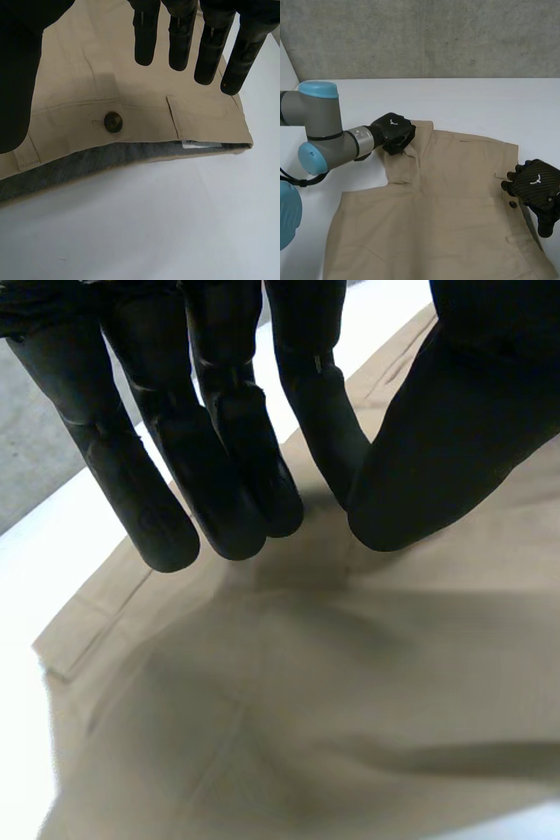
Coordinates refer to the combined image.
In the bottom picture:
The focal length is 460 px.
I'd like the distance from the camera to the point at 380,327.
A) 29.0 in
B) 9.8 in
C) 16.9 in
Answer:
C) 16.9 in
I need the actual distance from the point at 380,327 to the point at 21,555, not the on-screen one.
A) 4.4 in
B) 15.2 in
C) 8.2 in
D) 28.4 in
Answer:
B) 15.2 in
Estimate depth: the point at 6,580.
A) 53.6 in
B) 14.5 in
C) 27.8 in
D) 103.1 in
Answer:
B) 14.5 in
Which has the larger depth value, the point at 31,443 or the point at 21,555?
A) the point at 31,443
B) the point at 21,555
Answer:
A) the point at 31,443
